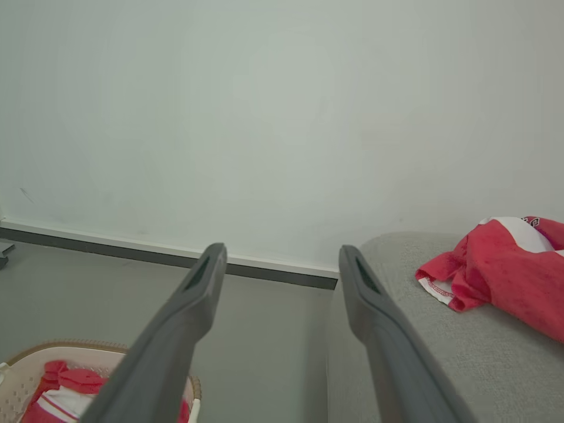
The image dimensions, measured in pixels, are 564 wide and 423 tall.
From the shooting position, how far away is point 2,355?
0.534 m

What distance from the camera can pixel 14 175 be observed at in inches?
30.14

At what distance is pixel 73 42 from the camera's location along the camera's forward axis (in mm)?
611

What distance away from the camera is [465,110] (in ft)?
1.861

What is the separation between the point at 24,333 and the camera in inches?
23.08

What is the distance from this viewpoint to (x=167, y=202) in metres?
0.745

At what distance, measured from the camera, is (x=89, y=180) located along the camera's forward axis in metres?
0.744

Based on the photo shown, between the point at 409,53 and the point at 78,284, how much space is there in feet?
3.042

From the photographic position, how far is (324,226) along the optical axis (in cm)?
71.9

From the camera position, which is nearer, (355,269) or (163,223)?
(355,269)

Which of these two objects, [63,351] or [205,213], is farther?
[205,213]

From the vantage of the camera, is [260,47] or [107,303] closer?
[260,47]

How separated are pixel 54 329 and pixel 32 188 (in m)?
0.407

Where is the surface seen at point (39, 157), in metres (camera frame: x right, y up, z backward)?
(-0.624, 0.140, -0.734)

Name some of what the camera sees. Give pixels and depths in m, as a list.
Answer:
- seat [439, 335]: 0.268 m
- basket [27, 358]: 0.400 m

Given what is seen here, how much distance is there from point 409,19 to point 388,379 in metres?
0.631

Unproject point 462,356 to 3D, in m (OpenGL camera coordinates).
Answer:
(0.162, -0.131, -0.241)

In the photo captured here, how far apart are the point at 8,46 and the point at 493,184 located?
43.77 inches
